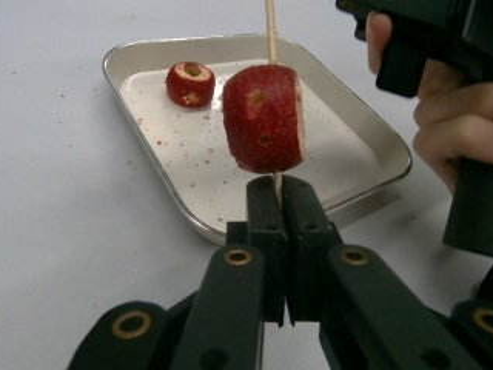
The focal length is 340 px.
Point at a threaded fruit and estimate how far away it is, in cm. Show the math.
Position in the image: (265, 117)
Opposite edges: (259, 65), (267, 171)
Size in pixels = √((267 − 259)² + (171 − 65)²) = 106 px
Physical size ≈ 2.7 cm
Distance from the camera = focal length × physical size / size in pixels = 340 × 2.7 / 106 = 8.7 cm
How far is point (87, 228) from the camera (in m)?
0.140
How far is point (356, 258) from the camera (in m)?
0.070
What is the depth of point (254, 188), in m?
0.095
